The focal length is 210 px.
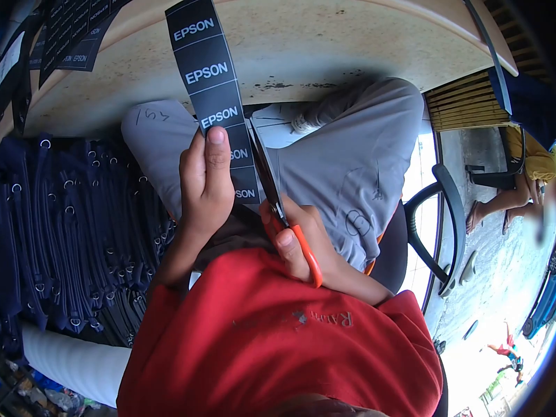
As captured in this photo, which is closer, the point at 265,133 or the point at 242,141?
the point at 242,141

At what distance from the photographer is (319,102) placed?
631mm

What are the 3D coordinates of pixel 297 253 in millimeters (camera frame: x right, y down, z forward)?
(19, 42, 196)

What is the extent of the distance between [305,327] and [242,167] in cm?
18.7

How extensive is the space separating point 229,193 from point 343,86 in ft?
1.737

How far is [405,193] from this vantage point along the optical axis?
95.1cm

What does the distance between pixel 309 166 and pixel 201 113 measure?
0.820ft

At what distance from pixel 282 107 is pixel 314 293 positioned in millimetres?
781

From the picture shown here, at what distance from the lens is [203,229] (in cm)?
21.1

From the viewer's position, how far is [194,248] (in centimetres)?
23.4

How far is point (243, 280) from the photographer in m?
0.279

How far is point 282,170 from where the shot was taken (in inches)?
14.73

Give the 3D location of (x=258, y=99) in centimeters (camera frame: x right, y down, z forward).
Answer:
(-5.4, -35.6, 63.1)

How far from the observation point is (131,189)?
1.679ft

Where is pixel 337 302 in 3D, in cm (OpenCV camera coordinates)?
(8.6, 12.9, 26.8)

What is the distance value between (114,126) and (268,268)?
603mm

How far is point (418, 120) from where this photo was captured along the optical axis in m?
0.354

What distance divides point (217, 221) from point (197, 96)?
0.122 m

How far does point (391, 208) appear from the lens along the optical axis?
1.160 ft
